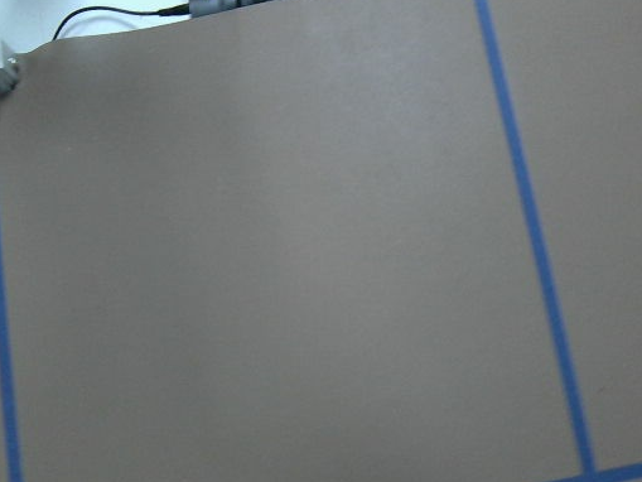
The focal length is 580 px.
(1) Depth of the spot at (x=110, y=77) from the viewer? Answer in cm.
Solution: The depth of the spot at (x=110, y=77) is 46.9 cm.
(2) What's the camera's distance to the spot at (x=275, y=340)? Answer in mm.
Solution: The spot at (x=275, y=340) sits 425 mm from the camera.
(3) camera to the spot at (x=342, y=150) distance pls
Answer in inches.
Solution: The spot at (x=342, y=150) appears at a camera distance of 17.8 in.
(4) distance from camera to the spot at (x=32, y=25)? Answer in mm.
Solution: The spot at (x=32, y=25) lies at roughly 557 mm from the camera.
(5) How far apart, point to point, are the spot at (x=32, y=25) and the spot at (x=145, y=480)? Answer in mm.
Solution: The spot at (x=32, y=25) and the spot at (x=145, y=480) sit about 429 mm from each other.
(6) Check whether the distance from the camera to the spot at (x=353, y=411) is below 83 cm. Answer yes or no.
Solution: Yes
